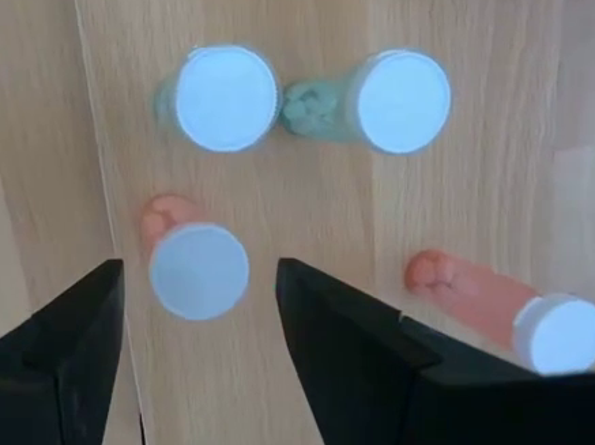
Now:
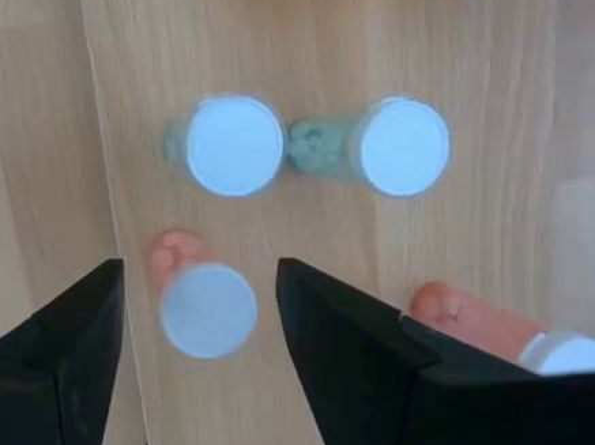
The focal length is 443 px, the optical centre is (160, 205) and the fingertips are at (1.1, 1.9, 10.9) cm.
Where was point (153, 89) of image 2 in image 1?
[143, 46]
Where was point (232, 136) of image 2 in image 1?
[223, 87]
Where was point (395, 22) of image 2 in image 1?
out of view
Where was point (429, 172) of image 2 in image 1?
[429, 127]
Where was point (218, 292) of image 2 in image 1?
[210, 253]
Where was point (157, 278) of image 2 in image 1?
[148, 243]
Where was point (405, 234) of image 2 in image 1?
[402, 196]
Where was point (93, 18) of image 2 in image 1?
out of view
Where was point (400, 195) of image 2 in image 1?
[399, 152]
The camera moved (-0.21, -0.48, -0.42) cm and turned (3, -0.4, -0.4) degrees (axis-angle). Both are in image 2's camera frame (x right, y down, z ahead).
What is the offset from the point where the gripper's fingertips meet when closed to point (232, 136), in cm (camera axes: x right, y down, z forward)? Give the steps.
Match in image 1: (223, 87)
Lens distortion: small
With the camera's turn undone = (223, 87) rotated by (-3, 0.4, 0.4) degrees = (226, 112)
Shift in y = 112 − 136 = -24 px
Pixels from centre = 112 − 205 = -93 px
Depth = (focal length × move down − pixels from centre × move ahead) ÷ shift = (443 × (-0.48) − (-93) × (-0.42)) ÷ (-24) = (-212.64 − 39.06) ÷ (-24) = -251.7 ÷ (-24) = 10.5 cm
Right of the camera = (x − centre x) × depth ÷ focal length = (232 − 160) × 10.5 ÷ 443 = 1.7 cm
Down from the camera = (y − centre y) × depth ÷ focal length = (136 − 205) × 10.5 ÷ 443 = -1.6 cm
Offset = (right, down, depth) − fingertips = (1.7, -1.6, 10.5) − (1.1, 1.9, 10.9) = (0.6, -3.5, -0.4) cm
Is that point where the fingertips would close? no
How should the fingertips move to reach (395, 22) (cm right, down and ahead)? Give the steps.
Match in image 1: out of view, so can't triangulate
Depth ≈ 17.6 cm
Right of the camera = (x − centre x) × depth ÷ focal length = (395 − 160) × 17.6 ÷ 443 = 9.3 cm
Down from the camera = (y − centre y) × depth ÷ focal length = (22 − 205) × 17.6 ÷ 443 = -7.3 cm
Offset = (right, down, depth) − fingertips = (9.3, -7.3, 17.6) − (1.1, 1.9, 10.9) = (8.2, -9.2, 6.7) cm
Is that point where the fingertips would close? no
